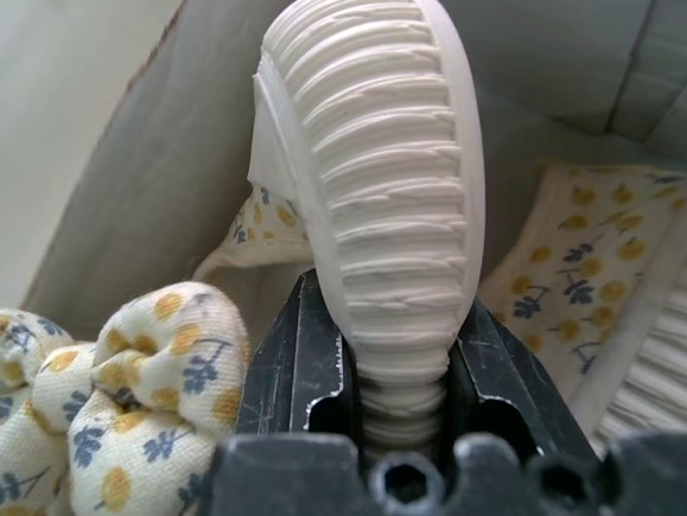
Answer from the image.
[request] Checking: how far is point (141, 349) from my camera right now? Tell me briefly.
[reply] Point (141, 349) has a depth from the camera of 8.7 cm.
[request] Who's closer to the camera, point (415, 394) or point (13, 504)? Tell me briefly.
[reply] Of point (415, 394) and point (13, 504), the one in front from the camera's view is point (415, 394).
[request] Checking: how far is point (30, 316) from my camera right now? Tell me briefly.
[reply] Point (30, 316) has a depth from the camera of 11.9 cm.
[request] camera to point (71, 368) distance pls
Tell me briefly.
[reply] From where the picture was taken, point (71, 368) is about 9.5 cm away.
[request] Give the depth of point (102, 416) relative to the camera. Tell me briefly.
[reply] The range from the camera to point (102, 416) is 8.4 cm.
